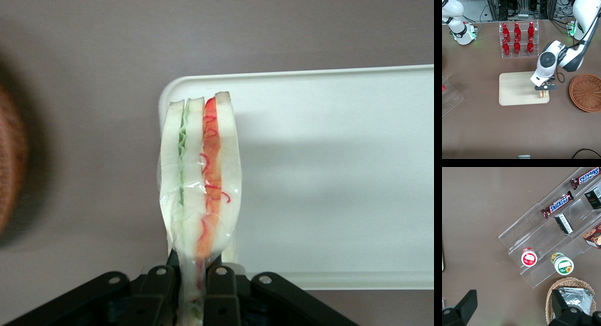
* **the sandwich at pixel 201,176 distance to camera (centimetres):** 16.2
* **which farther the round reddish-brown basket at pixel 8,163 or the cream tray at pixel 338,176:** cream tray
* **depth of the spot at 104,289 (centimetres):** 10.3
* **direct distance the spot at 140,85–the sandwich at pixel 201,176 (centimetres):** 18.1
